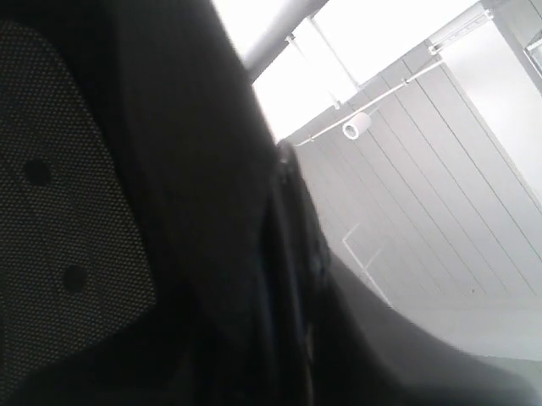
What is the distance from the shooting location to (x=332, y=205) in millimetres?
4630

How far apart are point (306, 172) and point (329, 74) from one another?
2.03 metres

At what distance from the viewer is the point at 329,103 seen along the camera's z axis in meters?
2.80

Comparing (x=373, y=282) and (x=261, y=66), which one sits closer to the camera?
(x=261, y=66)

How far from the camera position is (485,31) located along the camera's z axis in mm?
2083

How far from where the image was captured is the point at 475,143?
3229 mm

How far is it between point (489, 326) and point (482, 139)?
5.689ft

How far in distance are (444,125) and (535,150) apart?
114.0cm

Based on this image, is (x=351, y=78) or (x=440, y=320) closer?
(x=351, y=78)

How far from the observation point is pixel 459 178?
346.2 centimetres

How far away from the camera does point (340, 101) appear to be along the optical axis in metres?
2.72

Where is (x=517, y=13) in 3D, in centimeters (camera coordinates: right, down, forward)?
(140.1, -96.4, 237.3)

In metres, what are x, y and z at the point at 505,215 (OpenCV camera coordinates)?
(1.881, 0.252, 3.360)

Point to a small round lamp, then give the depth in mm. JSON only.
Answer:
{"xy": [356, 127], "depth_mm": 2398}

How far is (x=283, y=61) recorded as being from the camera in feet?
9.48

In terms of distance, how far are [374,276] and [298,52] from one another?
2.92 meters

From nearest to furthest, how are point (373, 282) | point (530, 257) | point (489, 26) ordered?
point (489, 26) → point (530, 257) → point (373, 282)

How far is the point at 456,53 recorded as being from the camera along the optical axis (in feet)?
7.31
